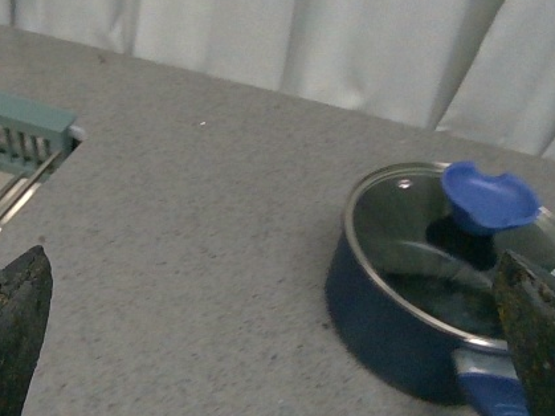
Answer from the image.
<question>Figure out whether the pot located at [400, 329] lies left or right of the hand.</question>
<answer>right</answer>
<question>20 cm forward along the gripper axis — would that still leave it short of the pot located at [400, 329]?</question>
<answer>No.</answer>
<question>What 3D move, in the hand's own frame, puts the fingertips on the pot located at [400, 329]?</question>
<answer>Right by 10.4 cm, down by 18.4 cm, forward by 15.8 cm.</answer>
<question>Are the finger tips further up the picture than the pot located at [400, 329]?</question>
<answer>Yes.</answer>
